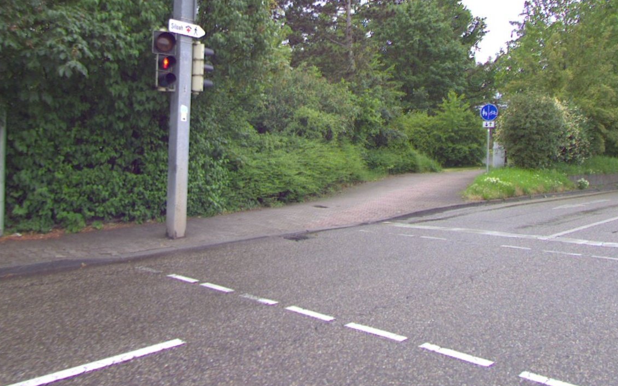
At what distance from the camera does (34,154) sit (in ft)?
28.1

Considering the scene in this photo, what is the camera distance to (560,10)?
3098 centimetres

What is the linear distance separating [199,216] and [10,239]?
3.85 meters

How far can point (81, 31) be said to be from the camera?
25.0 feet

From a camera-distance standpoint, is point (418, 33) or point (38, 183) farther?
point (418, 33)

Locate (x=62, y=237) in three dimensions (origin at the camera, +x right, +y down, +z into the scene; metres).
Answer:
(-3.95, 0.70, 8.46)

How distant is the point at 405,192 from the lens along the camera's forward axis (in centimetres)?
1814

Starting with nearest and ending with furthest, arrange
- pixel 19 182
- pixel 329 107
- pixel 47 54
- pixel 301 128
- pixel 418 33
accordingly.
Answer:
1. pixel 47 54
2. pixel 19 182
3. pixel 301 128
4. pixel 329 107
5. pixel 418 33

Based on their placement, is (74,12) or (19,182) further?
(19,182)

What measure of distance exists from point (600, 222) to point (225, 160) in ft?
25.7

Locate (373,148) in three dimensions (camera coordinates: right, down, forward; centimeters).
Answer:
(328, -225, 2869)

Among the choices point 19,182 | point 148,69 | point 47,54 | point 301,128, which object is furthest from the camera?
point 301,128

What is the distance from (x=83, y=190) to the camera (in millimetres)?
9304

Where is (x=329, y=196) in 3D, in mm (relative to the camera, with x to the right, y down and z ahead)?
(583, 80, 16996)

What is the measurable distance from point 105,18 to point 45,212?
129 inches

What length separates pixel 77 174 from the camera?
29.9 ft

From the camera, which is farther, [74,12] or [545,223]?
[545,223]

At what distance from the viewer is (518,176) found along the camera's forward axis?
1976 centimetres

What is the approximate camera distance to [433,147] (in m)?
38.4

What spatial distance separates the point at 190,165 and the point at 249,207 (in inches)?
88.9

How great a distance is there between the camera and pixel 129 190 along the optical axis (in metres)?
10.1

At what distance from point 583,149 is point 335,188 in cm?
1189

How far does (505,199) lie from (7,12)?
14.4 metres
